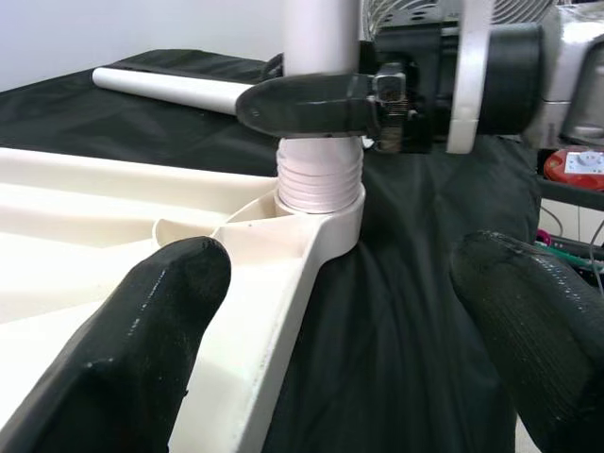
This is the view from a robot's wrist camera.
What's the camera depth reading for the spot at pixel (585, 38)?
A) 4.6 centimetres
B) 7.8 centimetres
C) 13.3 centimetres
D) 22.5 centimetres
C)

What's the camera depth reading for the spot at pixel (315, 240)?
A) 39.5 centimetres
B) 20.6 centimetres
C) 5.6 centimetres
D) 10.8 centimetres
B)

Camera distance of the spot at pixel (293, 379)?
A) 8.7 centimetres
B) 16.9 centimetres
B)

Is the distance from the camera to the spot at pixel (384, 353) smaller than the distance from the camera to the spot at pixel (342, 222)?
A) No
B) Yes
B)

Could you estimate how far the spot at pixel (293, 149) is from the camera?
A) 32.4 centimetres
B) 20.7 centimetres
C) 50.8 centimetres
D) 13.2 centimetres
B)

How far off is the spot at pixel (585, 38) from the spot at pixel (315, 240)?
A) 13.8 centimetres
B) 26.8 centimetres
A)

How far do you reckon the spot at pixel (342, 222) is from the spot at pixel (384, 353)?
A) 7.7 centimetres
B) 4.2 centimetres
A)

